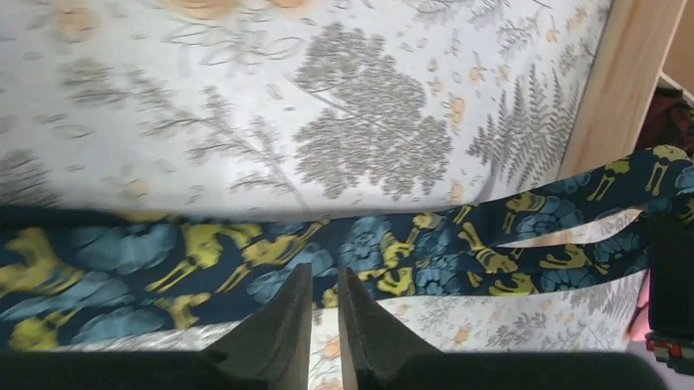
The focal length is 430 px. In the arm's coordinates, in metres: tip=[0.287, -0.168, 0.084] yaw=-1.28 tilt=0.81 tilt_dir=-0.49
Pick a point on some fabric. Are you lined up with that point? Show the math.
Fabric: pixel (53, 278)
Spot straight below the gripper: (234, 215)
Error right in the image ≈ -0.077 m
Error up in the image ≈ -0.007 m
Image right, in the arm's axes = (cos(yaw), sin(yaw)) = (cos(-1.28), sin(-1.28)) = (0.287, -0.958)
Image up, in the arm's axes = (-sin(yaw), cos(yaw)) = (0.958, 0.287)
Move = error right * image right + error up * image up = -0.077 * (0.287, -0.958) + (-0.007) * (0.958, 0.287) = (-0.029, 0.072) m
New position = tip + move = (0.287, -0.168) + (-0.029, 0.072) = (0.258, -0.096) m
Distance to move = sqrt((-0.029)^2 + 0.072^2) = 0.078 m
Lined up (within 0.02 m)? 0.078 >= 0.02, so no
